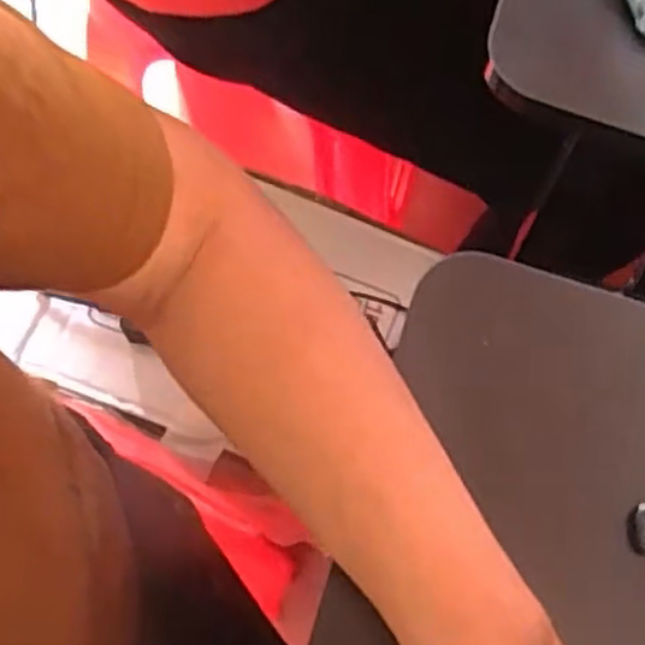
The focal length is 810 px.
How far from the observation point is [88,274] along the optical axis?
0.944 feet

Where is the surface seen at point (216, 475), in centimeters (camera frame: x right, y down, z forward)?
(-8.1, 12.4, 65.3)

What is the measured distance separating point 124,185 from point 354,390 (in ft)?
0.330

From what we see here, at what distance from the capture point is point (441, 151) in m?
0.730

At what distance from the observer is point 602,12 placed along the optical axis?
452 millimetres

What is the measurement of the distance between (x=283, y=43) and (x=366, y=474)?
0.518 metres

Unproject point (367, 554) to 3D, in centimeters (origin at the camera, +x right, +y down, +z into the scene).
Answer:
(1.6, 8.3, 28.3)

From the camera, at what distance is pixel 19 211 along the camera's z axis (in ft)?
0.831

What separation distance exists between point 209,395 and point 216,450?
1.134ft

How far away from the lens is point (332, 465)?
0.950ft

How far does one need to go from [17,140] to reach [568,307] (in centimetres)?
23.0

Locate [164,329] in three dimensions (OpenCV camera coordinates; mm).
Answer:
(-58, 4, 322)

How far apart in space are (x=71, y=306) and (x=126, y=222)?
1.415 feet

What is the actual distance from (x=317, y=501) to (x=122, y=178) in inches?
4.98

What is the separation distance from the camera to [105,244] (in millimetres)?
278

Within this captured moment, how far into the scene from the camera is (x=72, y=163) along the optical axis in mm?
264

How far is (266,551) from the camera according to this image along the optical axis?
0.977 m

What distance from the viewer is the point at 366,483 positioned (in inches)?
11.24
